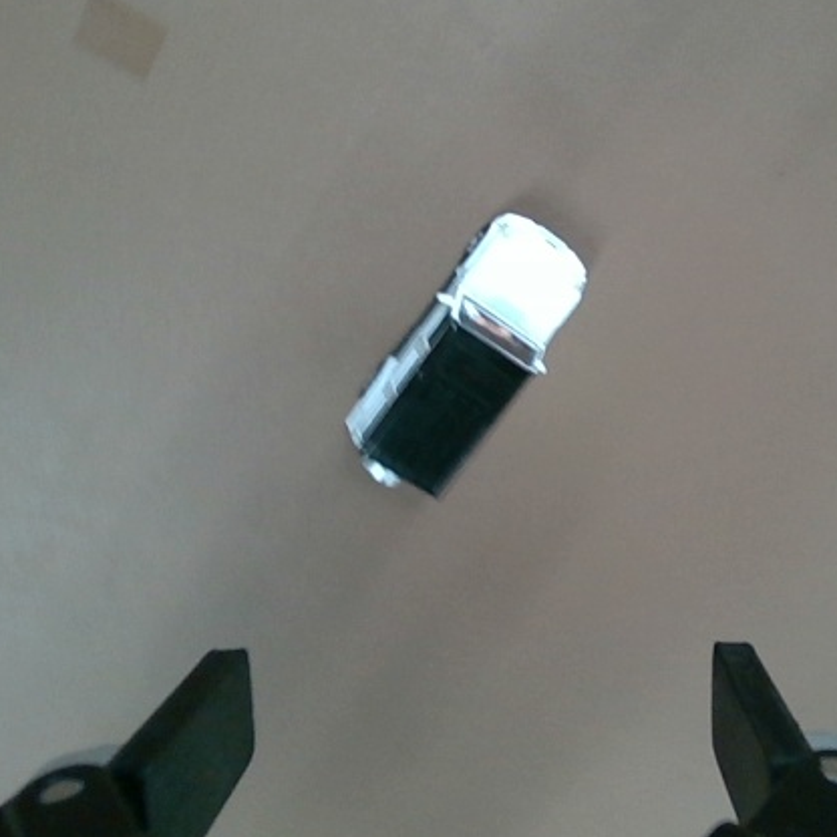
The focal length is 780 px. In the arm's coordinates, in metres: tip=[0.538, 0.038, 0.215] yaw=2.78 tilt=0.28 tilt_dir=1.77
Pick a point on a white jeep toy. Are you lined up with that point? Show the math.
White jeep toy: pixel (469, 353)
Spot straight below the gripper: (445, 377)
Gap right in the image ≈ 0.011 m
Gap up in the image ≈ 0.011 m
Image right, in the arm's axes = (cos(yaw), sin(yaw)) = (cos(2.78), sin(2.78)) = (-0.935, 0.354)
Image up, in the arm's axes = (-sin(yaw), cos(yaw)) = (-0.354, -0.935)
Move = gap right × image right + gap up × image up = 0.011 × (-0.935, 0.354) + 0.011 × (-0.354, -0.935) = (-0.014, -0.006) m
New position = tip + move = (0.538, 0.038) + (-0.014, -0.006) = (0.524, 0.032) m
Distance to move = √((-0.014)² + (-0.006)²) = 0.015 m
Lined up (within 0.02 m)? 0.015 < 0.02, so yes
